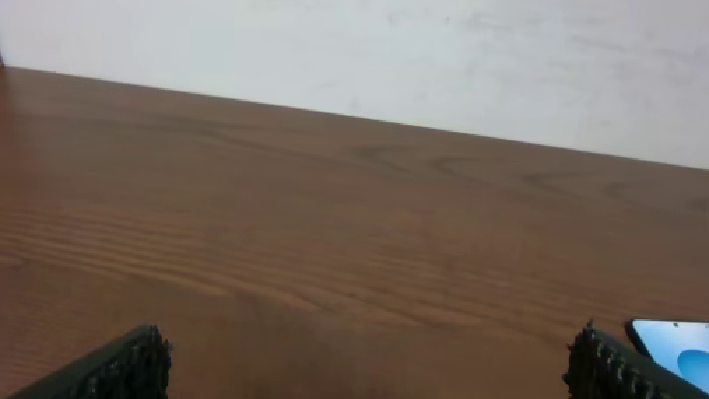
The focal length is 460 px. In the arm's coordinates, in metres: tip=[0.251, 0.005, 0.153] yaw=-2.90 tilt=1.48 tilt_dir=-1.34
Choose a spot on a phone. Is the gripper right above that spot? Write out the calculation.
Phone: pixel (691, 346)
Spot straight below the gripper: below the image
Error right in the image ~ 0.249 m
Error up in the image ~ 0.154 m
Image right, in the arm's axes = (cos(yaw), sin(yaw)) = (cos(-2.90), sin(-2.90)) = (-0.971, -0.239)
Image up, in the arm's axes = (-sin(yaw), cos(yaw)) = (0.239, -0.971)
Move = error right * image right + error up * image up = 0.249 * (-0.971, -0.239) + 0.154 * (0.239, -0.971) = (-0.205, -0.209) m
Target = tip + move = (0.251, 0.005) + (-0.205, -0.209) = (0.046, -0.204) m
Length of the move = sqrt((-0.205)**2 + (-0.209)**2) = 0.293 m
Lined up (within 0.02 m)? 0.293 >= 0.02, so no
